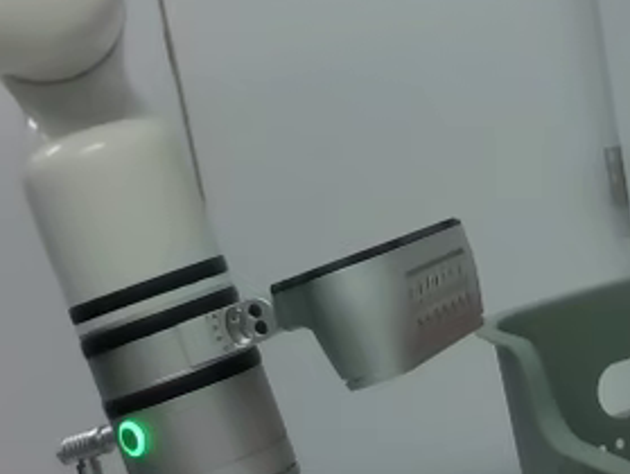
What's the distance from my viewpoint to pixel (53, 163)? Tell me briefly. It's roughly 52.5 centimetres from the lens.
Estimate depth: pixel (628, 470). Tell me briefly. Close to 47.8 centimetres.
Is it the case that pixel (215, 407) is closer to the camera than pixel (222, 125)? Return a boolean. True
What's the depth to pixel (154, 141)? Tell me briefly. Roughly 53.3 centimetres.
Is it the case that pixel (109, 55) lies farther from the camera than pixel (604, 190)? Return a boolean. False
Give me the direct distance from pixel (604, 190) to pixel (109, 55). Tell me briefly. Approximately 54.4 centimetres.
